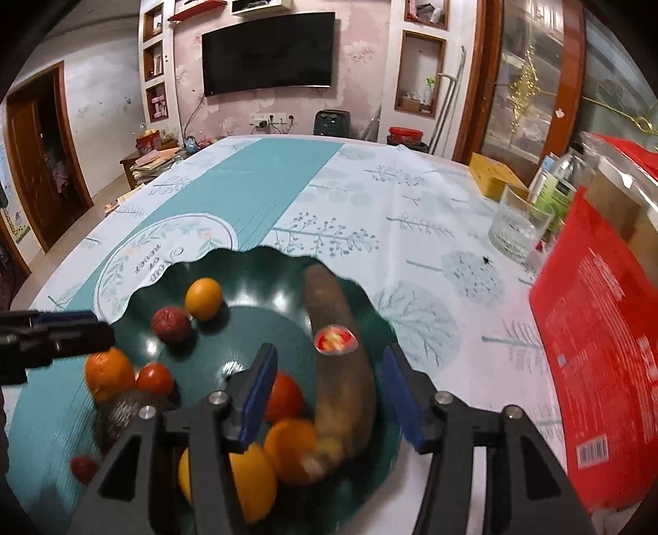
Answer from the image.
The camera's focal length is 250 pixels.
Prompt: Pixel x=217, y=289 or pixel x=295, y=89, farther from camera?
Response: pixel x=295, y=89

Prompt: Could you estimate how far pixel x=465, y=197 is from the camera?
Response: 15.6 inches

Prompt: Of pixel x=319, y=427 and pixel x=360, y=221, is the latter farther from the camera?
Response: yes

Prompt: What distance separates pixel x=269, y=295 from the camera?
Response: 8.4 inches

Prompt: From pixel x=465, y=197, how far is pixel x=295, y=89?
Response: 67.8 inches

Prompt: Give me the range from the camera to pixel x=144, y=323.
Response: 7.0 inches

